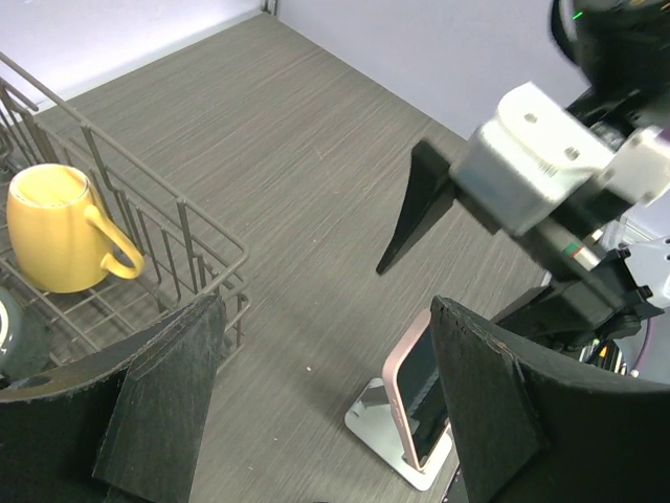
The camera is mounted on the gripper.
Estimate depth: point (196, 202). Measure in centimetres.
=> I'd estimate 54.3 centimeters.
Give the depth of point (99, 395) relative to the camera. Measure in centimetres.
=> Looks like 6.9 centimeters.
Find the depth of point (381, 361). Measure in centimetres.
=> It's roughly 48.1 centimeters from the lens.
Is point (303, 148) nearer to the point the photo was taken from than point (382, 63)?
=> Yep.
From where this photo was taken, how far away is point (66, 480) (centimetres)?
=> Its depth is about 6.4 centimeters.
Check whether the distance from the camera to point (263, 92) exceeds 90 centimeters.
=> Nope.
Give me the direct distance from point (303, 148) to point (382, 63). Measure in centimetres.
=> I'd say 29.4 centimeters.
